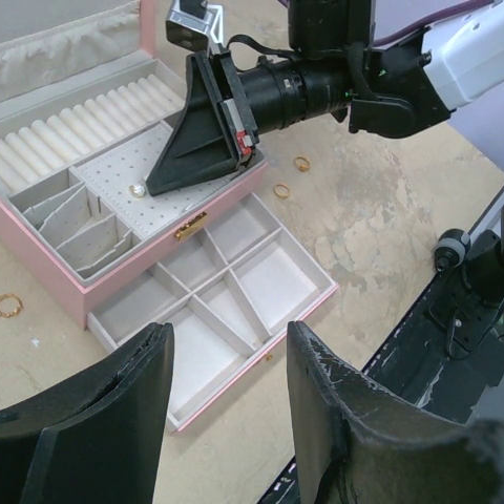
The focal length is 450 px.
[INFO] left/right shift for the pink box near 49,95: Left 17.9cm
[INFO] the pink box near 49,95 depth (from camera): 41.4cm
